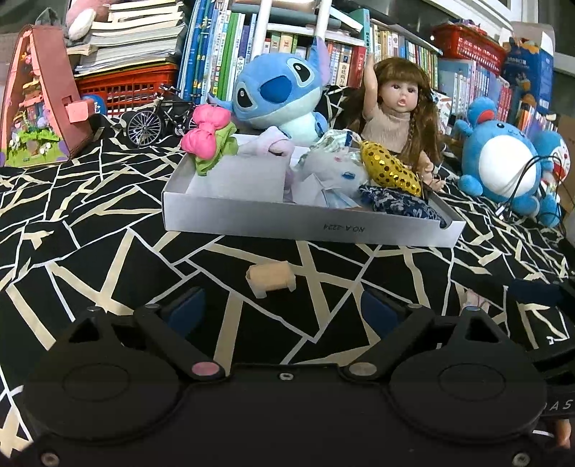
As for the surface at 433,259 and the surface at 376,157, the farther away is the surface at 376,157.
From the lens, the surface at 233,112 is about 427 millimetres away.
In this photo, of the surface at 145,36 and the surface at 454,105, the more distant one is the surface at 454,105.
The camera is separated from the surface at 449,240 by 257 millimetres.
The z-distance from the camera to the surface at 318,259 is 214 millimetres.
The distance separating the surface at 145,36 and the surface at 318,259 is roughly 475 millimetres.
